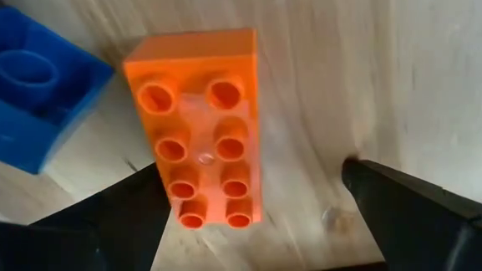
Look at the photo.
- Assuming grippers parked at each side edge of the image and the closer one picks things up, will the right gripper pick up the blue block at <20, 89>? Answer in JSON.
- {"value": "no"}
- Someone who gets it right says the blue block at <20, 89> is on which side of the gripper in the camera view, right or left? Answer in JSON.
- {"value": "left"}
